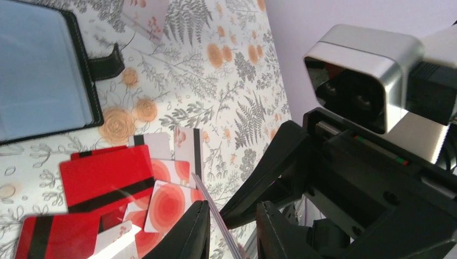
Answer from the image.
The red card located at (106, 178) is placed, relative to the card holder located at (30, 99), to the right in this shot.
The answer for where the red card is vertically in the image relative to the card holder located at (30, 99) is down.
